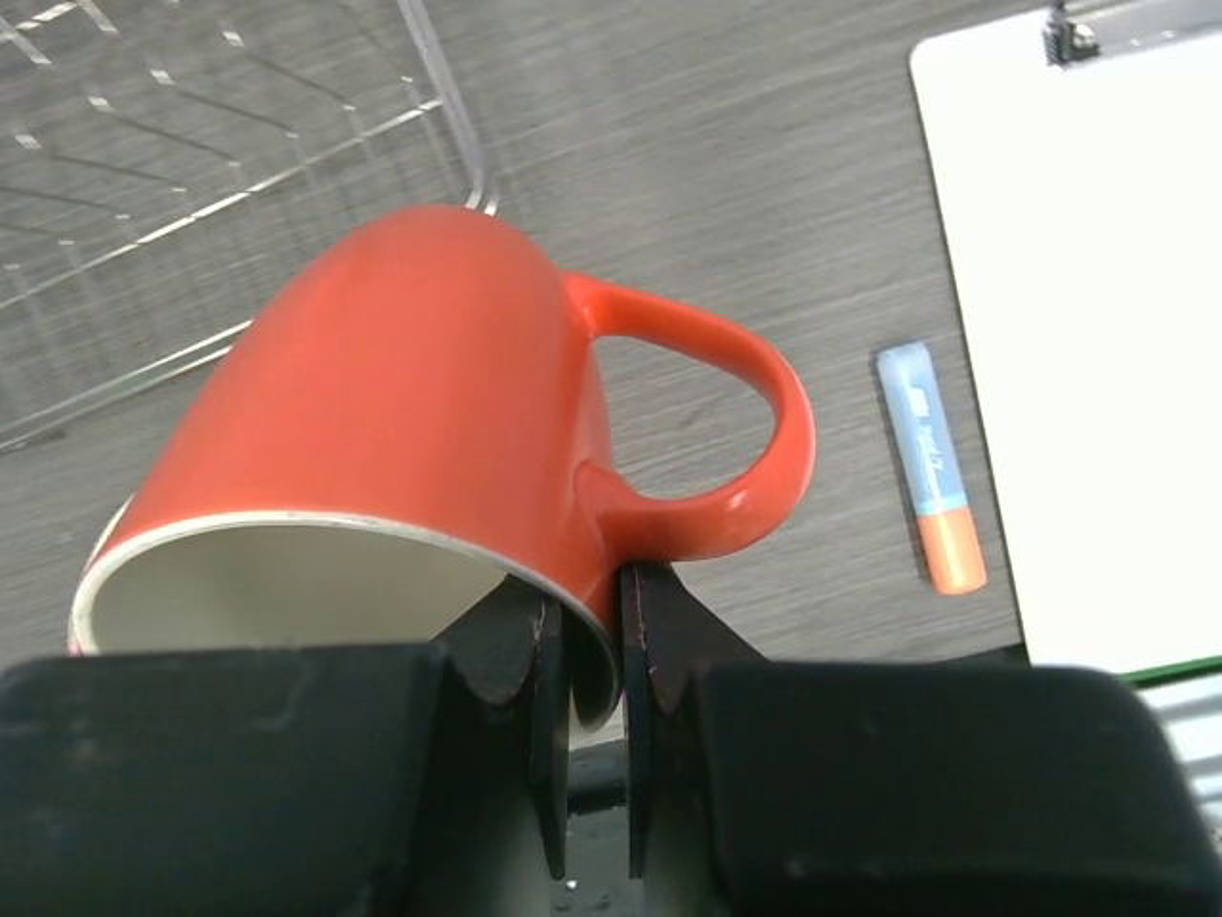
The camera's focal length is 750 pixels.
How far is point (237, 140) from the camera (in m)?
0.365
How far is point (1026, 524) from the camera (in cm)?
35.1
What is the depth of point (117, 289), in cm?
37.6
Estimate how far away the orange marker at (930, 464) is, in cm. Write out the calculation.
Actual size ~ 11.8 cm
Edge pixels: (900, 346), (964, 594)
Apparent size = sqrt((964 - 900)**2 + (594 - 346)**2) = 256 px
Depth = focal length * actual size / apparent size = 750 * 11.8 / 256 = 34.6 cm
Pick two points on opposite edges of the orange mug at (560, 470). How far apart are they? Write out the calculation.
Actual size ~ 9.8 cm
Edge pixels: (183, 419), (794, 503)
Apparent size = sqrt((794 - 183)**2 + (503 - 419)**2) = 617 px
